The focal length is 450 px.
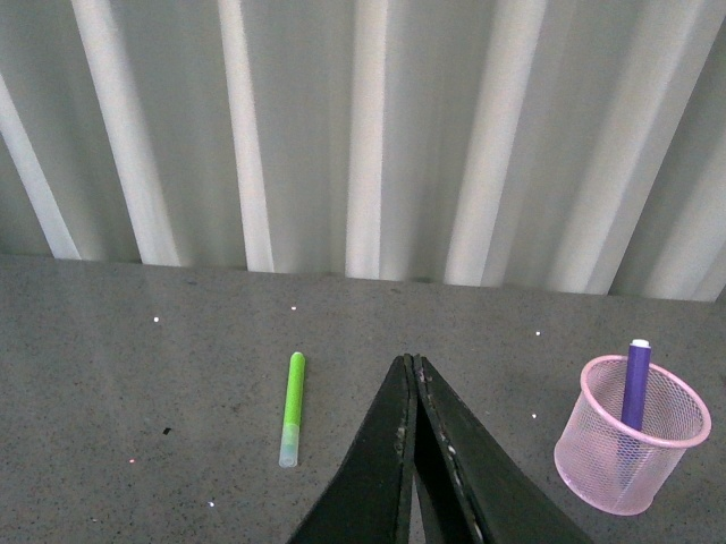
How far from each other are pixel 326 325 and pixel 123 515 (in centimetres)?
28.4

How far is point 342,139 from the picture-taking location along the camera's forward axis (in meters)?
0.573

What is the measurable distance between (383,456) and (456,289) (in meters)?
0.595

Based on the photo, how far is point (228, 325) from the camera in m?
0.549

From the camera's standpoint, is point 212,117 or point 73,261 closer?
point 212,117

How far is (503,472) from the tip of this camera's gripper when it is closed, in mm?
39

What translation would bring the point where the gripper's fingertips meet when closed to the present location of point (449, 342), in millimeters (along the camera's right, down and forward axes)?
(96, 56, 441)

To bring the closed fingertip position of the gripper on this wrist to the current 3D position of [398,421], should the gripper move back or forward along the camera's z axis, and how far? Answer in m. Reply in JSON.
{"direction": "back", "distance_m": 0.026}

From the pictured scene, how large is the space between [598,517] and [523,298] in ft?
1.060

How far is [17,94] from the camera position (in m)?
0.520

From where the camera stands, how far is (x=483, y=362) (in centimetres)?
51.6

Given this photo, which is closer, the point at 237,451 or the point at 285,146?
the point at 237,451

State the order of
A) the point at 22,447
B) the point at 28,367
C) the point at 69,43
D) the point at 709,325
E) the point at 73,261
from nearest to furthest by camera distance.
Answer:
the point at 22,447 < the point at 28,367 < the point at 69,43 < the point at 709,325 < the point at 73,261

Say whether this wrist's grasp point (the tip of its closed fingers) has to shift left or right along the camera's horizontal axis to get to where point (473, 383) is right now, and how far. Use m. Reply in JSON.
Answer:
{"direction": "right", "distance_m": 0.110}

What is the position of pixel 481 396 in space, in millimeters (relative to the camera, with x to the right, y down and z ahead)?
(124, 123, 471)

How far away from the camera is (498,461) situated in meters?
0.067

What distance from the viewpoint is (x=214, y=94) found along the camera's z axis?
0.557 meters

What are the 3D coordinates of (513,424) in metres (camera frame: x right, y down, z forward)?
(0.147, 0.143, 0.440)

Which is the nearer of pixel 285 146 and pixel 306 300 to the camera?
pixel 285 146

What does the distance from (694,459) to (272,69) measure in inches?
22.86

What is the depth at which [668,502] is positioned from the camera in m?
0.376

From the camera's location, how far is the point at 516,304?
0.624 metres

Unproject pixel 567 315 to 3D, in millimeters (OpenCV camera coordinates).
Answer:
(276, 50, 607)

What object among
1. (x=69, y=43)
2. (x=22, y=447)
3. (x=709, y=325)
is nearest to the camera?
(x=22, y=447)

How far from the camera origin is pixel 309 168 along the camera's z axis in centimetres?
60.1

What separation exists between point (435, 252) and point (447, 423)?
602 millimetres

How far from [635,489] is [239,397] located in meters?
0.352
